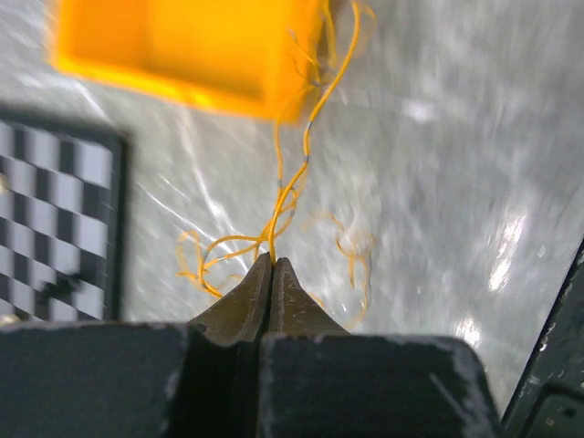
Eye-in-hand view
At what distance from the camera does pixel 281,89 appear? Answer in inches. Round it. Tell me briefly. Maybe 9 in.
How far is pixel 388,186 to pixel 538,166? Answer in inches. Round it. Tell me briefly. I'd say 4 in.
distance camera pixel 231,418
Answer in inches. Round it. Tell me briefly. It's about 2 in away.
